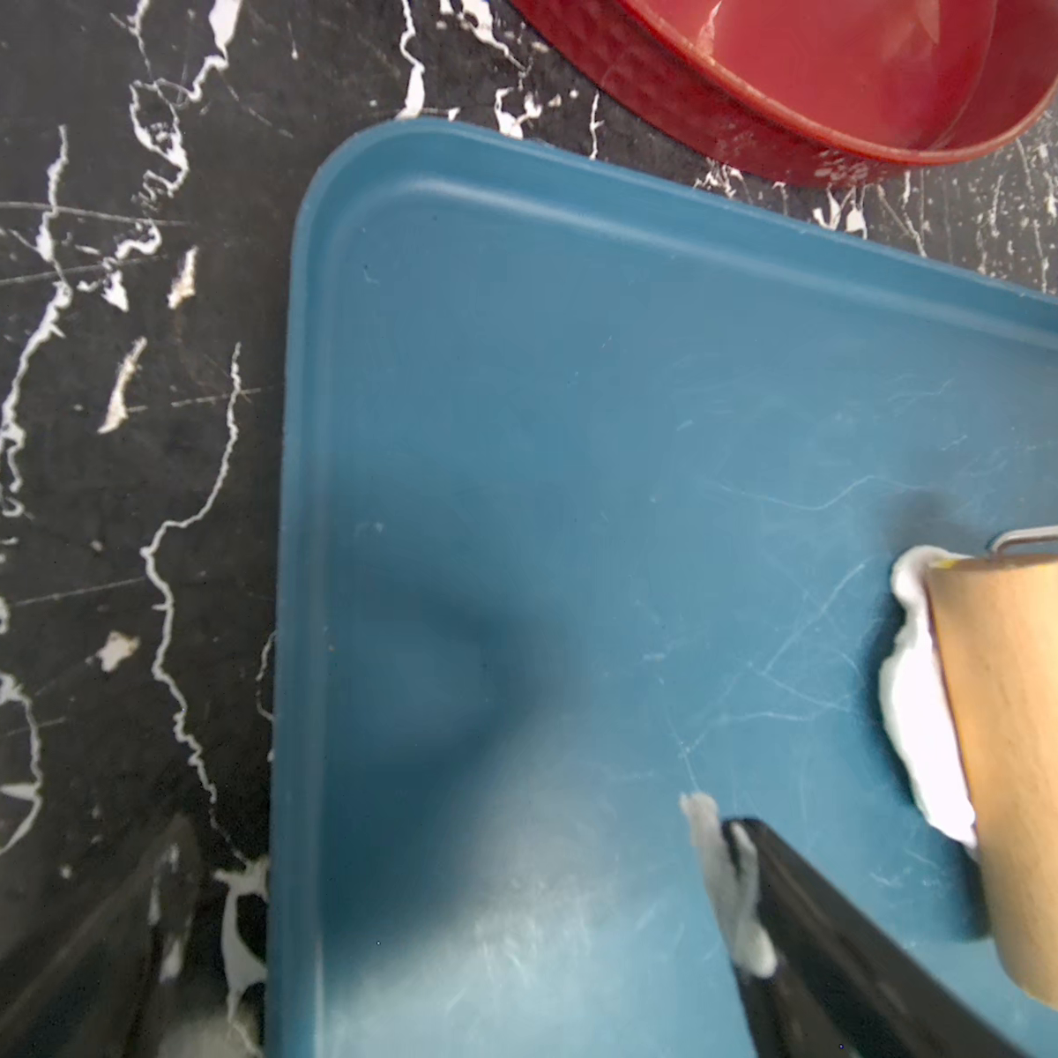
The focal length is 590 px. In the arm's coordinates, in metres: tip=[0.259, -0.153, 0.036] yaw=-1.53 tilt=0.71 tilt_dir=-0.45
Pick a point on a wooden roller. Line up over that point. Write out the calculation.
Wooden roller: pixel (1044, 779)
Spot straight below the gripper: (415, 803)
Error right in the picture ≈ 0.154 m
Error up in the picture ≈ -0.003 m
Picture right, in the arm's axes = (cos(yaw), sin(yaw)) = (cos(-1.53), sin(-1.53)) = (0.041, -0.999)
Picture up, in the arm's axes = (-sin(yaw), cos(yaw)) = (0.999, 0.041)
Move = error right × picture right + error up × picture up = 0.154 × (0.041, -0.999) + (-0.003) × (0.999, 0.041) = (0.003, -0.154) m
New position = tip + move = (0.259, -0.153) + (0.003, -0.154) = (0.262, -0.307) m
Length of the move = √(0.003² + (-0.154)²) = 0.154 m
Lined up to begin with (within 0.02 m)? 0.154 ≥ 0.02, so no
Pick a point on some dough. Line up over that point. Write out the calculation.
Dough: pixel (912, 677)
Spot straight below the gripper: (415, 803)
Error right in the picture ≈ 0.141 m
Error up in the picture ≈ 0.018 m
Picture right, in the arm's axes = (cos(yaw), sin(yaw)) = (cos(-1.53), sin(-1.53)) = (0.041, -0.999)
Picture up, in the arm's axes = (-sin(yaw), cos(yaw)) = (0.999, 0.041)
Move = error right × picture right + error up × picture up = 0.141 × (0.041, -0.999) + 0.018 × (0.999, 0.041) = (0.024, -0.140) m
New position = tip + move = (0.259, -0.153) + (0.024, -0.140) = (0.283, -0.293) m
Length of the move = √(0.024² + (-0.140)²) = 0.142 m
Lined up to begin with (within 0.02 m)? 0.142 ≥ 0.02, so no
